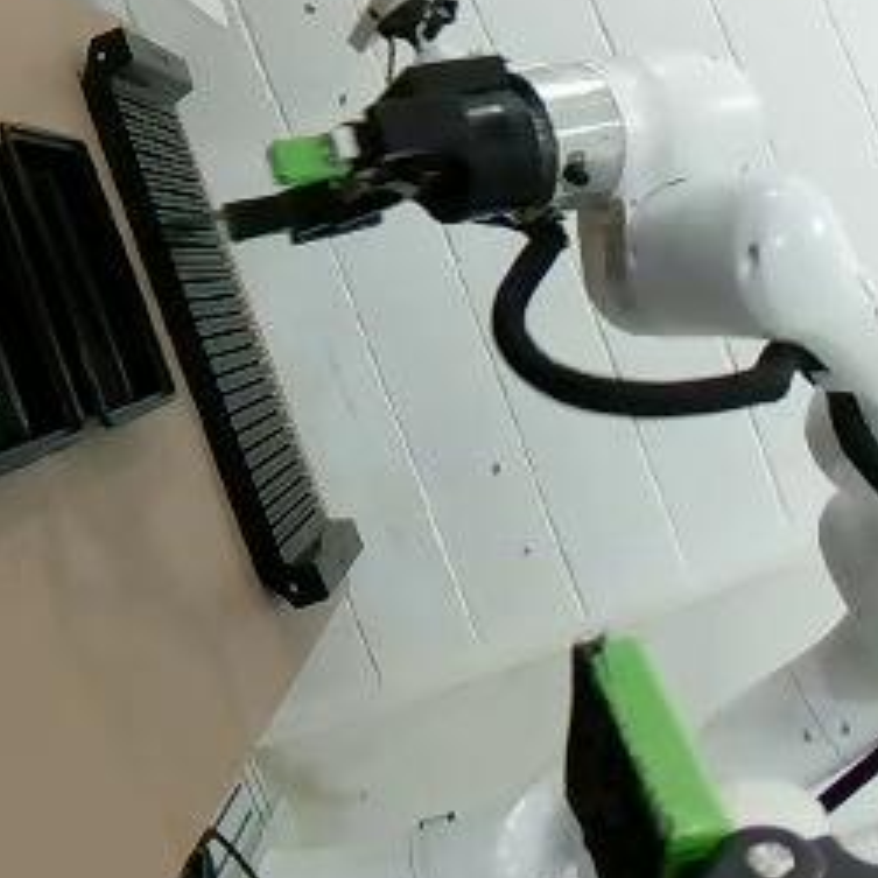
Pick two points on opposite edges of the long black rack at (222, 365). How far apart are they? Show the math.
Real size ≈ 47.6 cm
Edge pixels: (114, 32), (323, 600)
Size in pixels = √((323 - 114)² + (600 - 32)²) = 605 px
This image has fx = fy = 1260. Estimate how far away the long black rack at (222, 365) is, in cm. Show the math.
Distance from the camera = focal length · real size / size in pixels = 1260 · 47.6 / 605 = 99.1 cm
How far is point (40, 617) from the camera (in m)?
0.61
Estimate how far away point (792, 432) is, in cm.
198.3
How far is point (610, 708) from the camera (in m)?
0.12
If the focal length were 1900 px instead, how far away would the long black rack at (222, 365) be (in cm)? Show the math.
Distance from the camera = focal length · real size / size in pixels = 1900 · 47.6 / 605 = 149.5 cm
